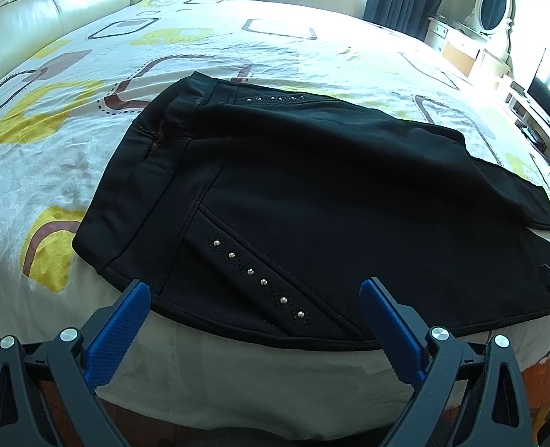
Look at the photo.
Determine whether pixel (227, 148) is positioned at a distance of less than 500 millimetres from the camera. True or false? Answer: true
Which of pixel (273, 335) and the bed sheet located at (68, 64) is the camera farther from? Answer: The farther one is the bed sheet located at (68, 64).
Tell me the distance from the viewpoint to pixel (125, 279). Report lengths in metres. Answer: Maybe 0.153 metres.
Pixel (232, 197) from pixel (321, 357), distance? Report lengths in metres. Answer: approx 0.144 metres
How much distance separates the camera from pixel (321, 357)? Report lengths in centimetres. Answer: Somewhere near 16.3 centimetres.
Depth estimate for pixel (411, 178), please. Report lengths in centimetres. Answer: I'd estimate 25.4 centimetres.
